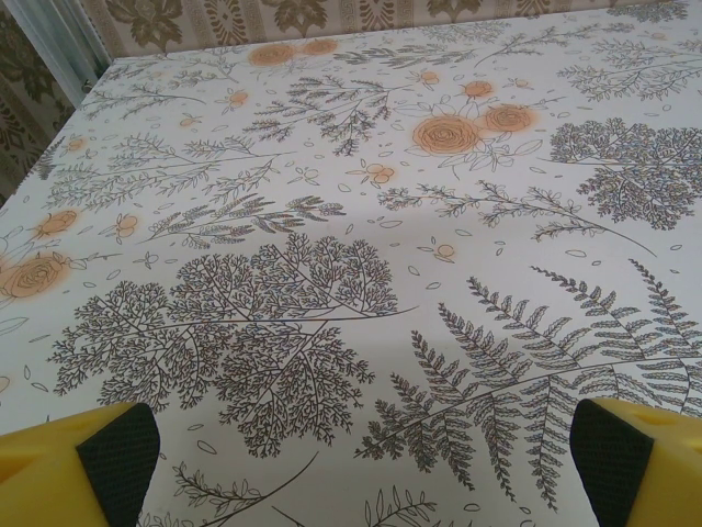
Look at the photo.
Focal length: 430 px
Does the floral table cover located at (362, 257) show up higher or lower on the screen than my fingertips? higher
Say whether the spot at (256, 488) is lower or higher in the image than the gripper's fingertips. lower
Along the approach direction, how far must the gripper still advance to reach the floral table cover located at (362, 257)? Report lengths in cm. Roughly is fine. 12 centimeters
